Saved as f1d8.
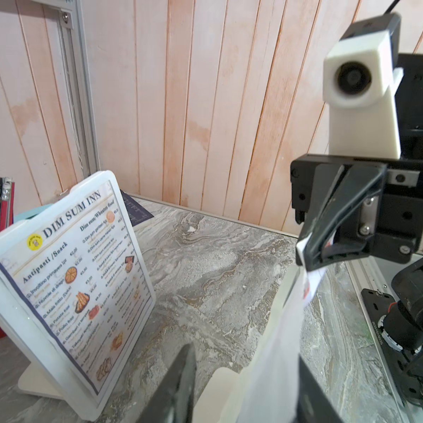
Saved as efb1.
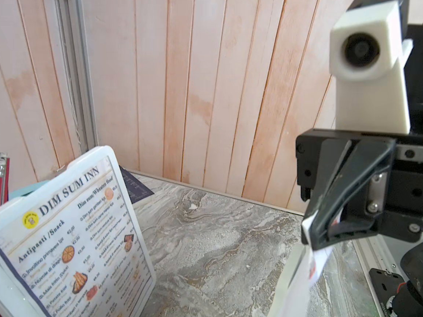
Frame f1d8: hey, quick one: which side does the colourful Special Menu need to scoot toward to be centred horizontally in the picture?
right
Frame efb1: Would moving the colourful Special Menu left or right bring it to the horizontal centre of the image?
right
